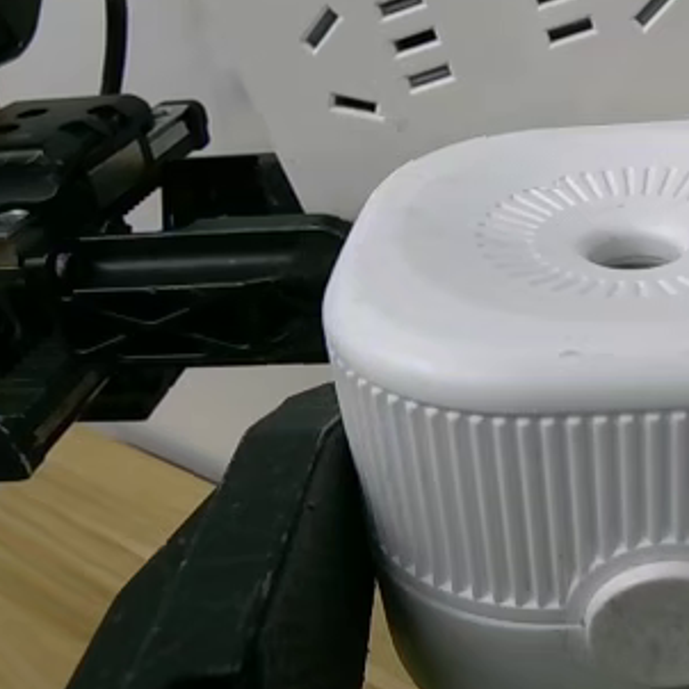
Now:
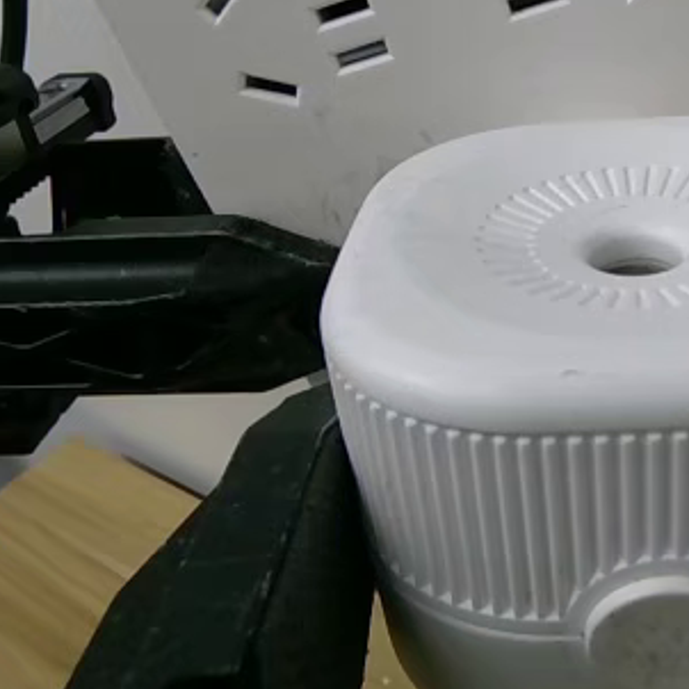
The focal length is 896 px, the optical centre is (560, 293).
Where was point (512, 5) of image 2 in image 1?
[551, 35]
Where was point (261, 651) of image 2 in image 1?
on the gripper
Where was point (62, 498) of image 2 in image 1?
[74, 484]
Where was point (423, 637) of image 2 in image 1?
on the gripper
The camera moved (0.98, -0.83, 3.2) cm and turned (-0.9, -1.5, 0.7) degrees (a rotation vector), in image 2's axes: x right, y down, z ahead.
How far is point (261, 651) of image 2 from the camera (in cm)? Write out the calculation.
In image 1: it moves with the camera, so can't triangulate
Depth by eye ≈ 5.9 cm
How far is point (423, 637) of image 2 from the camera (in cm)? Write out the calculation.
In image 1: it moves with the camera, so can't triangulate
Depth by eye ≈ 7.8 cm
